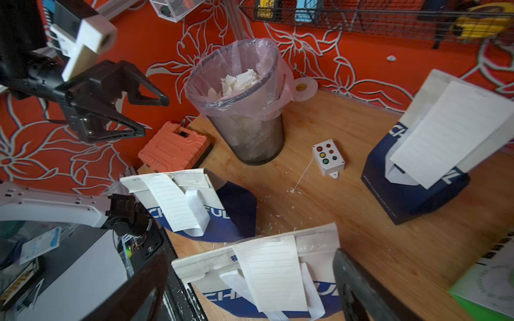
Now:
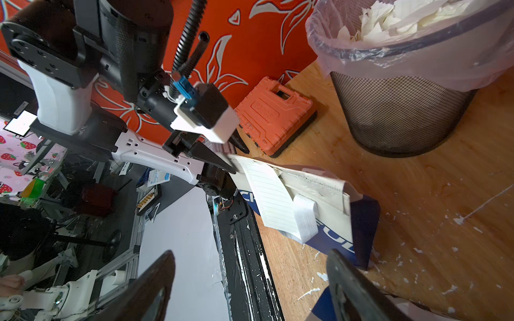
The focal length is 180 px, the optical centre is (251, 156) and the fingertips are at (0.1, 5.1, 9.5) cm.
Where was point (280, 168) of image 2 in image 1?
[173, 173]
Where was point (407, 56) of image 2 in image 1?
[231, 105]
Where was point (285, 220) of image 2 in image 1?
[186, 217]
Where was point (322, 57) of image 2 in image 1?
[196, 106]
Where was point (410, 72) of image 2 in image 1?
[236, 112]
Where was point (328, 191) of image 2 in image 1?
[199, 176]
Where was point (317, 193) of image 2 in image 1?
[195, 181]
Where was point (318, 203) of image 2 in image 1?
[199, 190]
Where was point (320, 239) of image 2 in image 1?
[214, 223]
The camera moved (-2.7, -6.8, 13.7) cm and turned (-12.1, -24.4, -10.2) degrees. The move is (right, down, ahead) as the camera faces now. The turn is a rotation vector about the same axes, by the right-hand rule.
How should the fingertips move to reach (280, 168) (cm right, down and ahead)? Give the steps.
Same point in image 1: (173, 173)
Lens distortion: small
With the camera's turn undone = (173, 173) rotated by (12.1, 24.4, 10.2) degrees = (255, 128)
Shift in y = 128 - 168 = -40 px
Pixels from centre = 128 - 156 = -28 px
Depth = (focal length * move down - pixels from centre * move ahead) / shift = (180 * (-6.8) - (-28) * 13.7) / (-40) = (-1224 - (-383.6)) / (-40) = -840.4 / (-40) = 21.0 cm
Right of the camera = (x - centre x) * depth / focal length = (280 - 251) * 21.0 / 180 = 3.4 cm
Down from the camera = (y - centre y) * depth / focal length = (168 - 156) * 21.0 / 180 = 1.4 cm
Offset = (right, down, depth) - fingertips = (3.4, 1.4, 21.0) - (0.1, 5.1, 9.5) = (3.3, -3.7, 11.5) cm
Between the fingers? no
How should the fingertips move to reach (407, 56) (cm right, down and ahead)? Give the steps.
Same point in image 1: (231, 105)
Lens distortion: small
With the camera's turn undone = (231, 105) rotated by (12.1, 24.4, 10.2) degrees = (326, 60)
Shift in x = 326 - 407 = -81 px
Pixels from centre = 326 - 251 = 75 px
Depth = (focal length * move right - pixels from centre * move ahead) / shift = (180 * (-2.7) - 75 * 13.7) / (-81) = (-486 - 1027.5) / (-81) = -1513.5 / (-81) = 18.7 cm
Right of the camera: about 16.3 cm
Down from the camera: about -9.6 cm
Offset = (right, down, depth) - fingertips = (16.3, -9.6, 18.7) - (0.1, 5.1, 9.5) = (16.2, -14.7, 9.2) cm
Between the fingers? no
